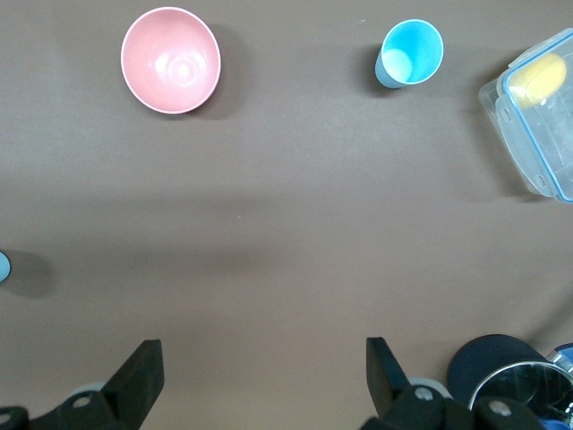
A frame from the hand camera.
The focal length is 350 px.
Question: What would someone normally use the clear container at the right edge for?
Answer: It is normally used for storing things such as food.

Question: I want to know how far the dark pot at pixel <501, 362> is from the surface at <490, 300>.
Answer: Approx. 96 mm

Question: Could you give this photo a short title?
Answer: Robot gripper above scattered kitchenware

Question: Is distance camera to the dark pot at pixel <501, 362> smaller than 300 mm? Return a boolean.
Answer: False

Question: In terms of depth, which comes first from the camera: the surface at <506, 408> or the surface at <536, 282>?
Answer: The surface at <506, 408>

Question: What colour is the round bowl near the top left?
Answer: The bowl is pink.

